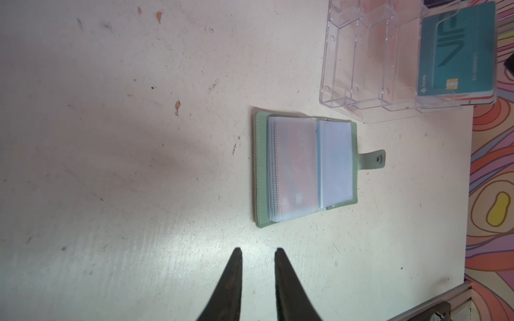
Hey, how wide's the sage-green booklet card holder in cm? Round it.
about 10 cm
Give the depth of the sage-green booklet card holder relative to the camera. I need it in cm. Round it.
about 20 cm
